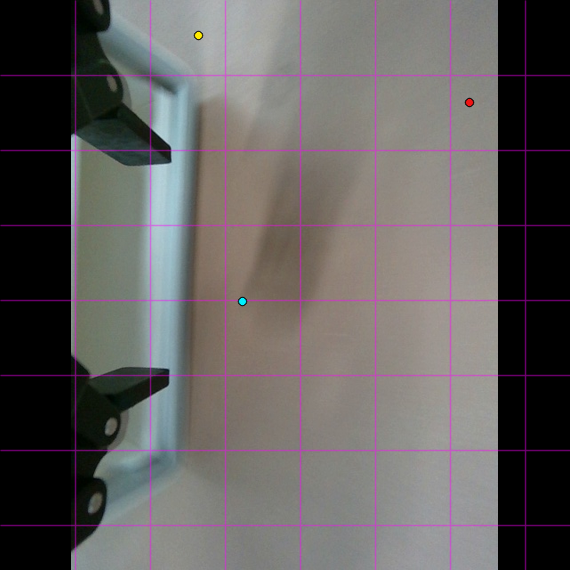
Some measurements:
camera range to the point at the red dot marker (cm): 15.1
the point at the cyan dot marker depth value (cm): 21.9
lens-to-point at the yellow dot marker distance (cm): 25.2
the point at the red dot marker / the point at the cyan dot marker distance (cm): 15.6
